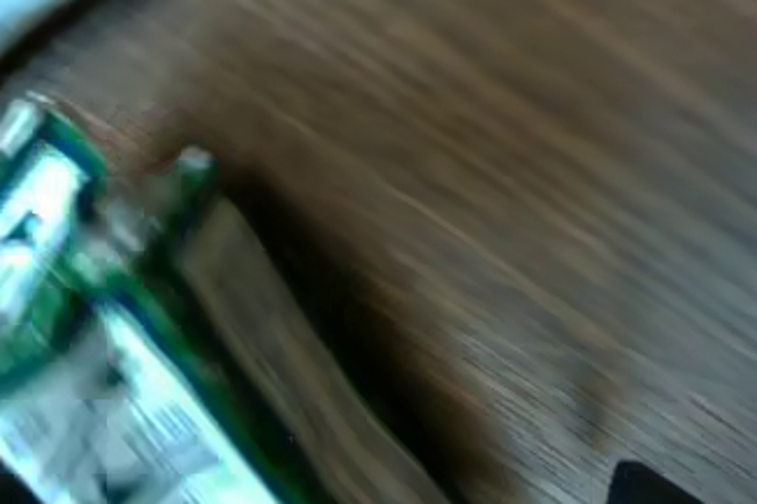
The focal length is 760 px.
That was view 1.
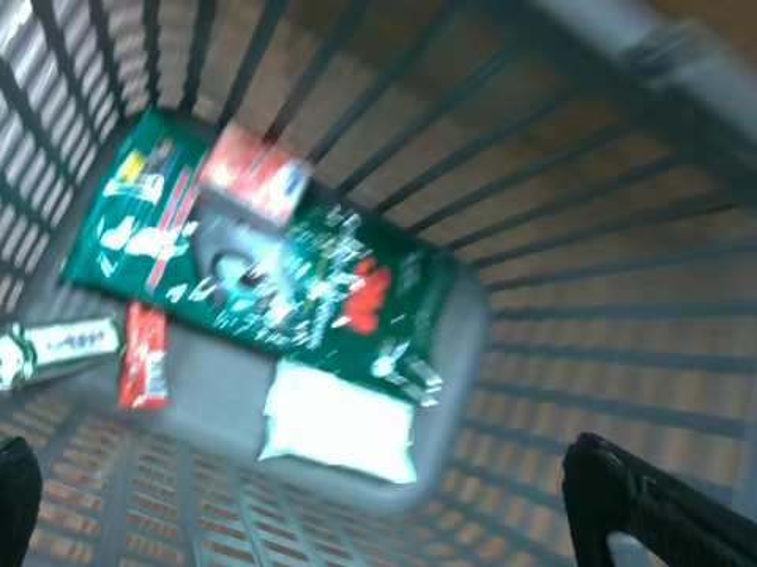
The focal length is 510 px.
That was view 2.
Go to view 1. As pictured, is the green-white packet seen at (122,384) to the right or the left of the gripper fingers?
left
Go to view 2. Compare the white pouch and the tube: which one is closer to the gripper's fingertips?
tube
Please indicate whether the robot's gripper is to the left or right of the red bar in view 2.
right
